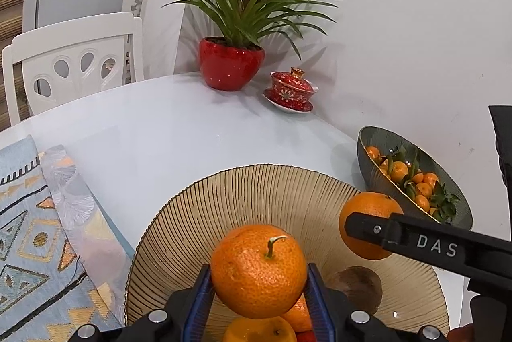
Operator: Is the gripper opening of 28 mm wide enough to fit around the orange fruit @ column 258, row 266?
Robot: nope
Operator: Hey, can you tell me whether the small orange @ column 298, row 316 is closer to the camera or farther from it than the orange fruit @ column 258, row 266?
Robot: farther
